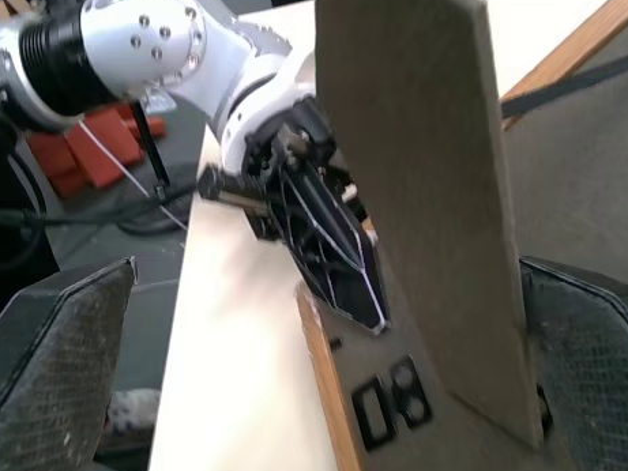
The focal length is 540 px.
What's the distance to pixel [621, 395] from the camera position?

~2.8 in

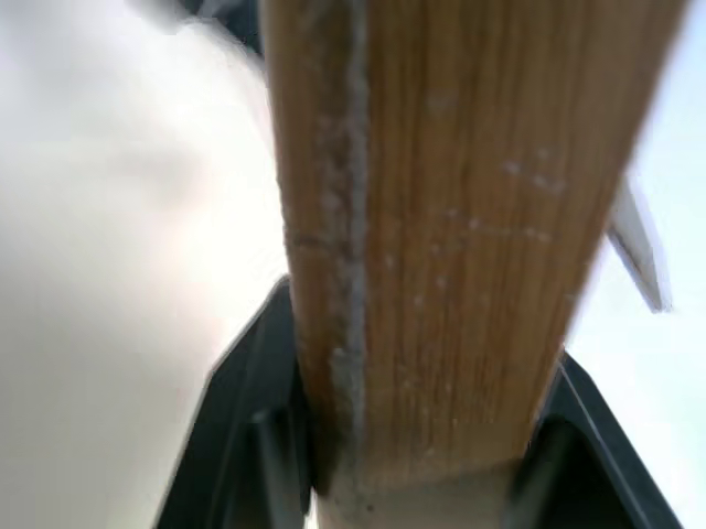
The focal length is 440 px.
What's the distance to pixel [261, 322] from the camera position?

~2.7 in

